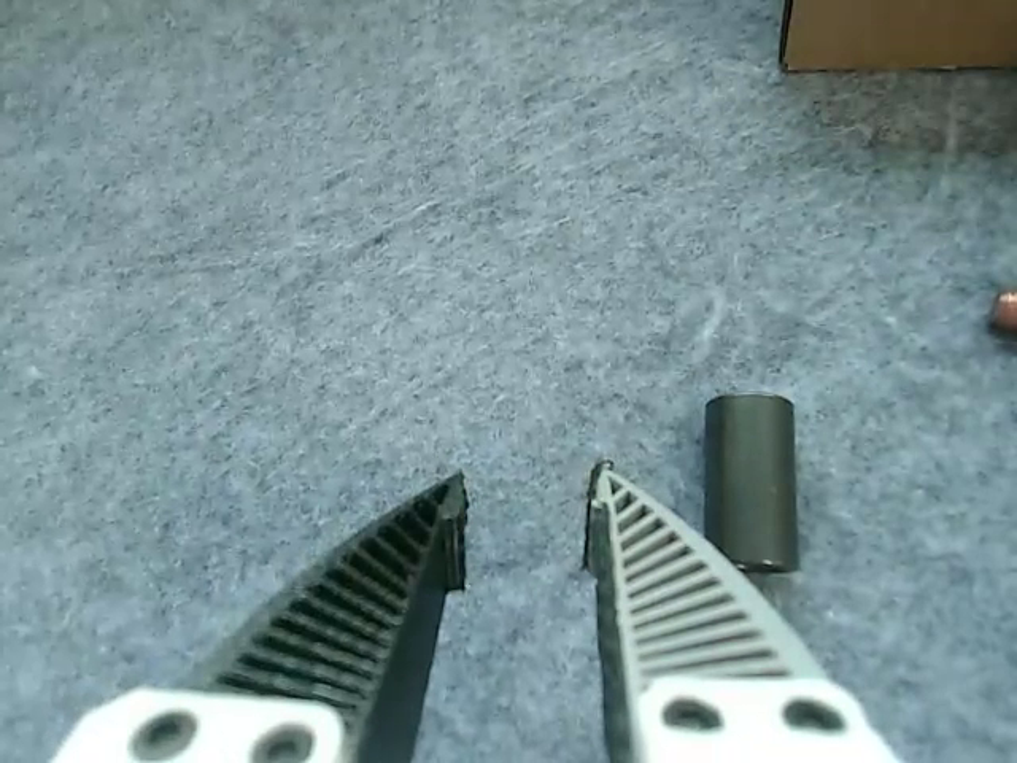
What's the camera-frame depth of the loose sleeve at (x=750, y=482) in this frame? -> 13.9 cm
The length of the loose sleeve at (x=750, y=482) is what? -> 3.4 cm
